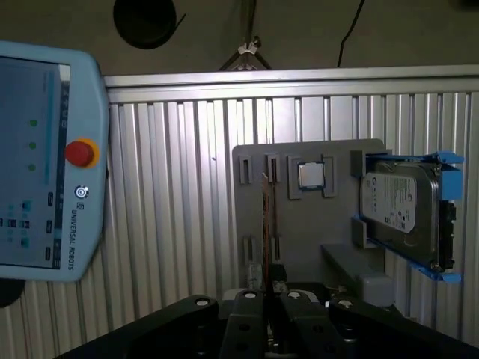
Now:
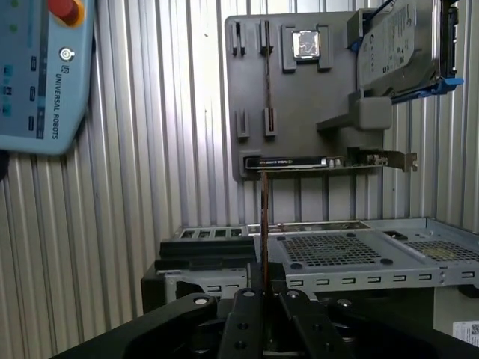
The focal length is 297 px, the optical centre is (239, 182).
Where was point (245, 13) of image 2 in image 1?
[252, 141]
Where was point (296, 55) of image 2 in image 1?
[301, 185]
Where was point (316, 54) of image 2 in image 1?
[321, 184]
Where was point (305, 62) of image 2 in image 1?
[310, 190]
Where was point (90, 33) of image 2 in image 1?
[103, 168]
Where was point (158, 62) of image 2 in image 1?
[168, 187]
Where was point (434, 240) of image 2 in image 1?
out of view
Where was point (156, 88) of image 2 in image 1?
[166, 212]
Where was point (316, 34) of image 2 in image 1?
[321, 165]
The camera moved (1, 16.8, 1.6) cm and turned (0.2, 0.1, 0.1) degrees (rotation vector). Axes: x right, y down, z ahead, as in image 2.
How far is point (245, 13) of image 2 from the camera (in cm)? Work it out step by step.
Same point in image 1: (252, 141)
Lens distortion: small
With the camera's turn undone = (252, 141) rotated by (-0.2, -0.1, -0.1) degrees = (251, 142)
Parallax in y = 142 - 13 = 129 px
Pixels from centre = 142 - 182 = -40 px
Depth = (focal length * move down - pixels from centre * move ahead) / parallax = (297 * 16.8 - (-40) * 1.6) / 129 = (4989.6 - (-64)) / 129 = 5053.6 / 129 = 39.2 cm
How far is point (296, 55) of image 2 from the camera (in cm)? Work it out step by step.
Same point in image 1: (301, 185)
Lens distortion: small
With the camera's turn undone = (301, 185) rotated by (-0.2, -0.1, -0.1) degrees = (300, 186)
Parallax in y = 186 - 55 = 131 px
Pixels from centre = 186 - 182 = 4 px
Depth = (focal length * move down - pixels from centre * move ahead) / parallax = (297 * 16.8 - 4 * 1.6) / 131 = (4989.6 - 6.4) / 131 = 4983.2 / 131 = 38.0 cm
